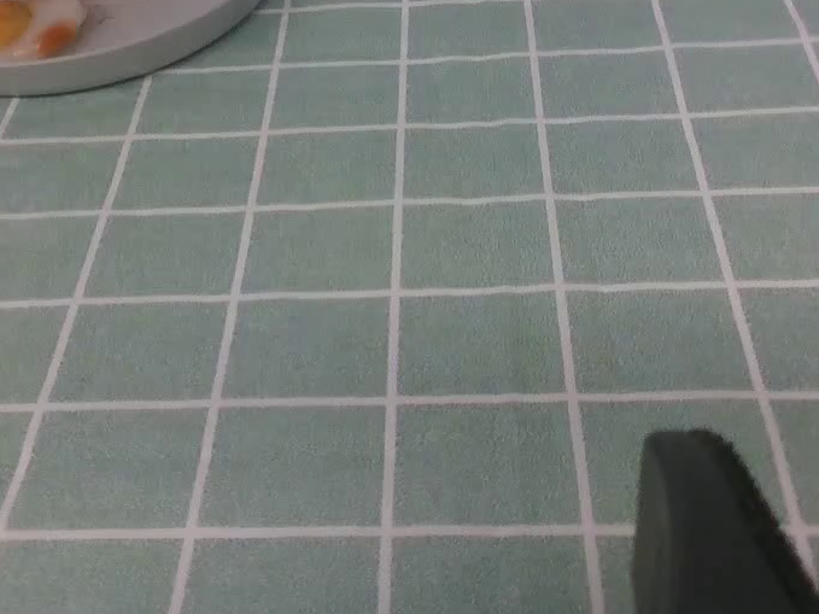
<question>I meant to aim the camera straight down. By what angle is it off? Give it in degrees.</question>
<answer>44°</answer>
